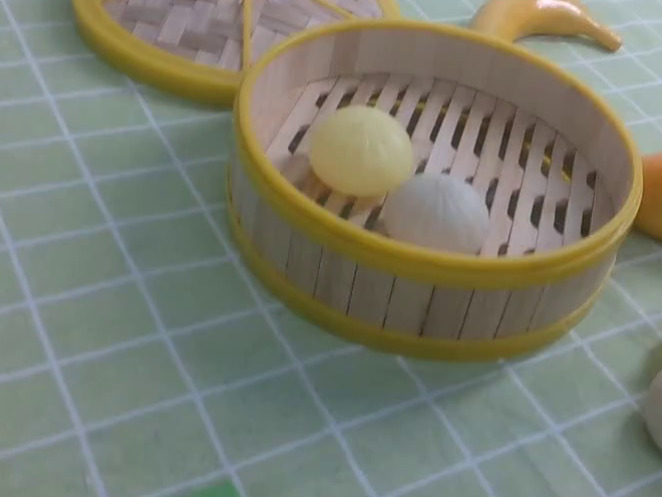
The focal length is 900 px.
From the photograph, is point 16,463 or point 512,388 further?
point 512,388

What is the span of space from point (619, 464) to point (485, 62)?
0.892 ft

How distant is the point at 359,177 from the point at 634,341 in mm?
168

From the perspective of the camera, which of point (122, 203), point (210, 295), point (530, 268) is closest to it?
point (530, 268)

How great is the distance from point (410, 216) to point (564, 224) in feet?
0.351

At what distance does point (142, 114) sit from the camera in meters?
0.547

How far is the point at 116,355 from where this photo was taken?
1.355ft

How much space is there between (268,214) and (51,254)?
10.8 centimetres

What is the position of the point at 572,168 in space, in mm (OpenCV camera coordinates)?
(145, -48, 535)

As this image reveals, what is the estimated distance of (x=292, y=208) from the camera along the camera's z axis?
0.413 m

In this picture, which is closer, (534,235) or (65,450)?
(65,450)

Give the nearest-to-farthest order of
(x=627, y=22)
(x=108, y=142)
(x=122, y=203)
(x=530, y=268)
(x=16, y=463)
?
(x=16, y=463) → (x=530, y=268) → (x=122, y=203) → (x=108, y=142) → (x=627, y=22)

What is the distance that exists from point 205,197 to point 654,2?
496mm

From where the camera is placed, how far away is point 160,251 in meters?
0.464

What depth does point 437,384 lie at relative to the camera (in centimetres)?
42.5

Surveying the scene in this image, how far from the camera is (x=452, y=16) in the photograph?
0.702 m

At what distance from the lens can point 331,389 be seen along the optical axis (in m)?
0.414

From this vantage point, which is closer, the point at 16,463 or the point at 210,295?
the point at 16,463

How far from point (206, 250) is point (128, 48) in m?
0.165

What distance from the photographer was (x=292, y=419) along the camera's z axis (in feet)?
1.311

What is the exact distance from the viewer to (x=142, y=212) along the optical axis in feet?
1.588

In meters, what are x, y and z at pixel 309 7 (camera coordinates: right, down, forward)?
(-0.015, -0.164, 0.615)

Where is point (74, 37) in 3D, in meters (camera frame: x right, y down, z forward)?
(-0.163, -0.135, 0.595)
